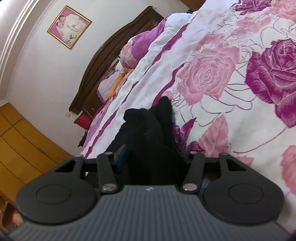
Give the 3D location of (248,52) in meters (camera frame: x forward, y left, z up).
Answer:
(0.118, -0.114, 0.071)

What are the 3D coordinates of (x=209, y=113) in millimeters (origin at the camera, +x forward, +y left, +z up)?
(128, -59, 1)

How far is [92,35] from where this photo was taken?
175.2 centimetres

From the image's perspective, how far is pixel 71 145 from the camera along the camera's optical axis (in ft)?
7.85

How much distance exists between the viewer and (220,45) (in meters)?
0.18

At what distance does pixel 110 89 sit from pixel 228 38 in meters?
1.79

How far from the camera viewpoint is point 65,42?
5.600 feet

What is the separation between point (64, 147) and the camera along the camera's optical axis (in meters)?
2.40

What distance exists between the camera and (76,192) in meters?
0.05

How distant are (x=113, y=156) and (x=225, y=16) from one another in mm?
351

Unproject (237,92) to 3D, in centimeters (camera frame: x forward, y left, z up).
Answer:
(11.0, -8.2, 2.1)

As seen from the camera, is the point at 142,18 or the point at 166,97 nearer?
the point at 166,97

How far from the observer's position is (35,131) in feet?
6.85

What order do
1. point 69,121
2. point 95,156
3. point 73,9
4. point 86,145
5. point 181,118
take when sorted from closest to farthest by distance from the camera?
point 181,118, point 95,156, point 86,145, point 73,9, point 69,121

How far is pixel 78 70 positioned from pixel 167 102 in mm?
2200

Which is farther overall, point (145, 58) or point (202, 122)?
point (145, 58)

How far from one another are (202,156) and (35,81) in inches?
111.90

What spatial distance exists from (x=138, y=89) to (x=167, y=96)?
183 millimetres

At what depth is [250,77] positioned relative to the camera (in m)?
0.10

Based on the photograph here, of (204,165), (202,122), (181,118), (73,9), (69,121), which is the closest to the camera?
(204,165)

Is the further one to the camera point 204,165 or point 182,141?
point 182,141

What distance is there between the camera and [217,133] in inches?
4.20

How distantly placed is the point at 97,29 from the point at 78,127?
1.72m
